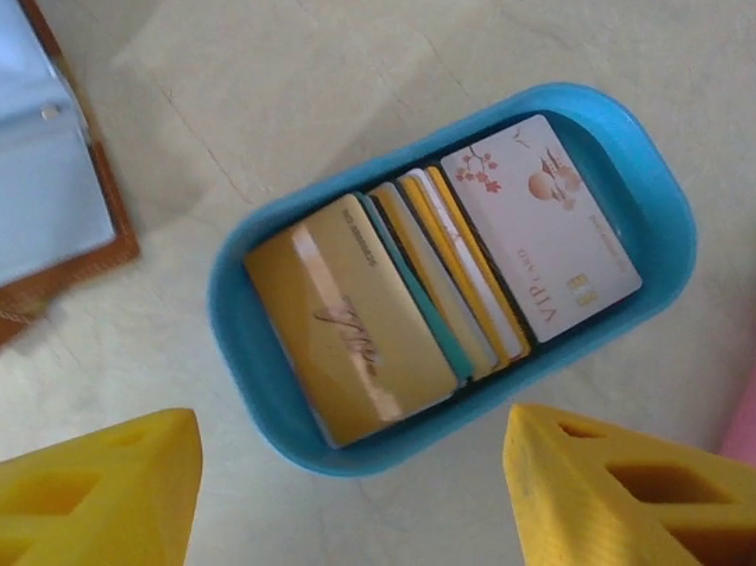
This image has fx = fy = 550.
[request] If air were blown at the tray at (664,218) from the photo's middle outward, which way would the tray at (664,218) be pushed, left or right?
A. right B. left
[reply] A
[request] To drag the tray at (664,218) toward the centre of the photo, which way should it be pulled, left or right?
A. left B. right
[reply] A
